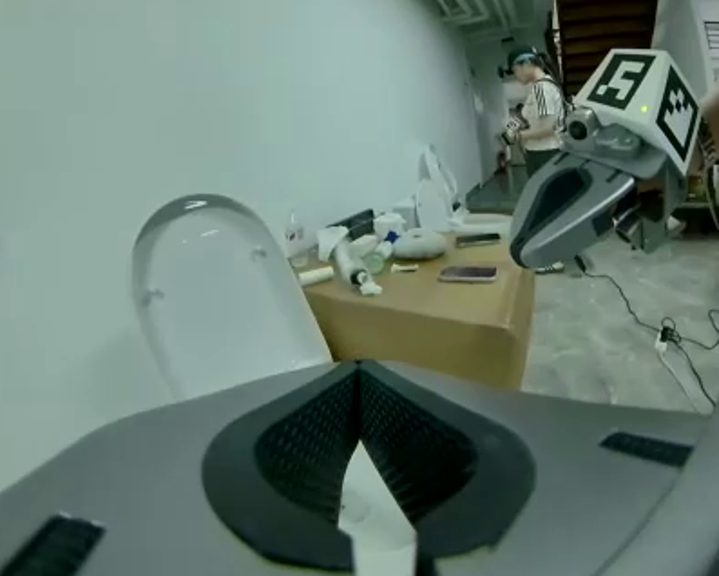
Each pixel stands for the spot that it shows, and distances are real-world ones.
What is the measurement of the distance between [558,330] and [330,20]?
6.565ft

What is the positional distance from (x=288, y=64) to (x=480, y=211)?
8.393 ft

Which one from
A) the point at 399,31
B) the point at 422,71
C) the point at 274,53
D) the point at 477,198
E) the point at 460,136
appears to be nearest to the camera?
the point at 274,53

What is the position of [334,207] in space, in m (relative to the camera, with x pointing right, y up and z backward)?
(-0.117, 0.368, -1.211)

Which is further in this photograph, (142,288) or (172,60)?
(172,60)

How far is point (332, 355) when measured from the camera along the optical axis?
808 millimetres

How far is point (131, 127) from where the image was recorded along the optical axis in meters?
0.518

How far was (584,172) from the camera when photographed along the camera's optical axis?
0.175 meters

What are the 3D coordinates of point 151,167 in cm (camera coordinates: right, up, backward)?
(-58.3, 30.8, -59.4)

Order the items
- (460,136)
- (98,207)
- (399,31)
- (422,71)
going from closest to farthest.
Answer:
(98,207) → (399,31) → (422,71) → (460,136)

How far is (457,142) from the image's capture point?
8.416 ft

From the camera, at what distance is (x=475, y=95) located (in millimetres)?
3229

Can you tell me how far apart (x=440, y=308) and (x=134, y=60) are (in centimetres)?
104.3

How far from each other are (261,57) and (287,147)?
0.373 metres

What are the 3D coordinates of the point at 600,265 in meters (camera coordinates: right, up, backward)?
(1.798, 0.082, -1.684)

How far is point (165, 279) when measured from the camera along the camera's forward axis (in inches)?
19.84

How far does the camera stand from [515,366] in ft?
1.797

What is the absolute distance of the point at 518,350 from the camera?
53.3 centimetres

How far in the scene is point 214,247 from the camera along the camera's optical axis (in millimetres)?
576

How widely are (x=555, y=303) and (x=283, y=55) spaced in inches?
76.46

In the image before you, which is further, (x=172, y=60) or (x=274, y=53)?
(x=274, y=53)

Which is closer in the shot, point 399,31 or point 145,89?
point 145,89

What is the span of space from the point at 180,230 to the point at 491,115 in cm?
502.6
